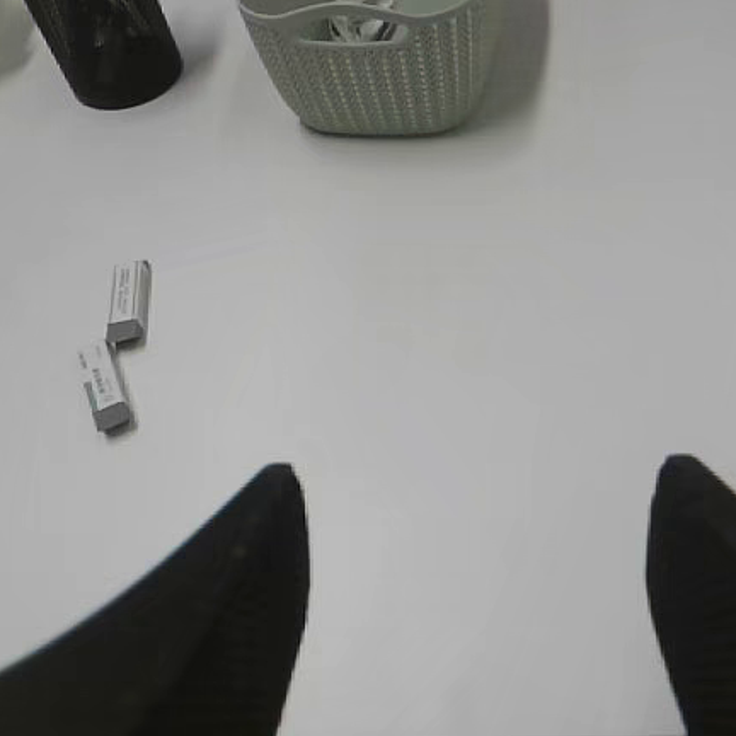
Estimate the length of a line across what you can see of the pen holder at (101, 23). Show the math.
Real size ≈ 7.7 cm
Edges: (51, 49), (159, 4)
Apparent size = √((159 - 51)² + (49 - 4)²) = 117 px
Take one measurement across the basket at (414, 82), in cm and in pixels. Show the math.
Real size ≈ 13.7 cm
Edges: (259, 54), (491, 54)
Apparent size = 491 - 259 = 232 px
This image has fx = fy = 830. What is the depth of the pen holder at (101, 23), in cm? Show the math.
Distance = focal length · real size / apparent size = 830 · 7.7 / 117 = 54.6 cm
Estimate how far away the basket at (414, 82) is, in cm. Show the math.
Distance = focal length · real size / apparent size = 830 · 13.7 / 232 = 49.0 cm
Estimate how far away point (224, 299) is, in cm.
45.7
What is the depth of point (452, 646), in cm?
33.2
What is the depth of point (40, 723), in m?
0.06
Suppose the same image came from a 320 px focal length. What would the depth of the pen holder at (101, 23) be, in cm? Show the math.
Distance = focal length · real size / apparent size = 320 · 7.7 / 117 = 21.1 cm
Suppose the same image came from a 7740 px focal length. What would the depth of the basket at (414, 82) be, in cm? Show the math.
Distance = focal length · real size / apparent size = 7740 · 13.7 / 232 = 457.1 cm
